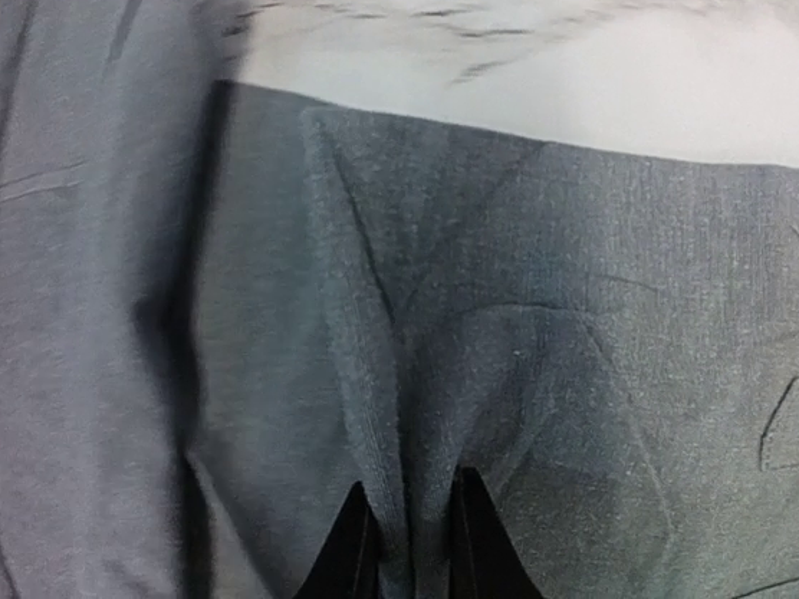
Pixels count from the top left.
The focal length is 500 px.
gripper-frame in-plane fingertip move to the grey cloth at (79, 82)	0.107 meters to the left, then 0.078 meters up
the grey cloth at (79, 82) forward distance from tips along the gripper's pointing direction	0.088 meters
